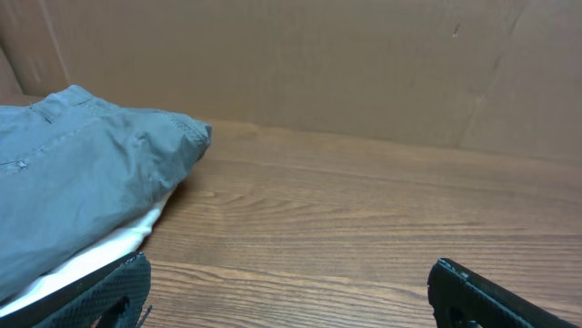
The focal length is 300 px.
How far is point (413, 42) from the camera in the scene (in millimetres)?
525

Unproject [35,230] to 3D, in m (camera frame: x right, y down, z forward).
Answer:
(-0.190, 0.048, 0.216)

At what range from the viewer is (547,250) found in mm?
382

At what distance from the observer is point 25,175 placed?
10.59 inches

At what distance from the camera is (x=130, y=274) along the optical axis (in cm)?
8.5

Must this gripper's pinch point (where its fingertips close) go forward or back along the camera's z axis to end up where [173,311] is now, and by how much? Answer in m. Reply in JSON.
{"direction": "forward", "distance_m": 0.155}

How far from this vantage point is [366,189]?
0.455 meters

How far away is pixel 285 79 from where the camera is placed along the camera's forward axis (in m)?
0.566

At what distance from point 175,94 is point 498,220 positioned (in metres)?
0.598

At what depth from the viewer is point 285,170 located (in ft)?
1.545

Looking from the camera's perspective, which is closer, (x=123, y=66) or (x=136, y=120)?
(x=136, y=120)

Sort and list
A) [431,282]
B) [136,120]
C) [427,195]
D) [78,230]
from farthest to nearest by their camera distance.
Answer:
[427,195] → [136,120] → [78,230] → [431,282]

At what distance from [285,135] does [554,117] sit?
54.6cm

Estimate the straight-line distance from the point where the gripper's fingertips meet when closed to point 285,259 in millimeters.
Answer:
230

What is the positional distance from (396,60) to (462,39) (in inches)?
4.59

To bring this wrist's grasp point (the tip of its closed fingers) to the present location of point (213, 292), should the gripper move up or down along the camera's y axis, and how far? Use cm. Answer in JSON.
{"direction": "down", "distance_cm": 8.3}

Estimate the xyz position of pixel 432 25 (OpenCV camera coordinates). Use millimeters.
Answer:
(244, -243, 510)

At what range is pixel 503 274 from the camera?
0.335 meters

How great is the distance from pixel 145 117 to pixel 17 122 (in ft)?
0.510

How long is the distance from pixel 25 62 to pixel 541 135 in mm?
1043

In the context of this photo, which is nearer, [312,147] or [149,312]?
[149,312]

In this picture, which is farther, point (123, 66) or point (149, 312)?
point (123, 66)

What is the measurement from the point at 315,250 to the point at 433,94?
418 mm

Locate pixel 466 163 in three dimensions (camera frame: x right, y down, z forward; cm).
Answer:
(34.3, -0.3, 57.8)

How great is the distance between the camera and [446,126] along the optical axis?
607 millimetres

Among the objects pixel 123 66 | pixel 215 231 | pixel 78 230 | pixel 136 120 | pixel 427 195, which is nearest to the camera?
pixel 78 230

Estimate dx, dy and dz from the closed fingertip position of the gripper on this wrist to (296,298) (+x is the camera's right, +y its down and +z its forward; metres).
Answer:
(0.005, 0.091, 0.181)
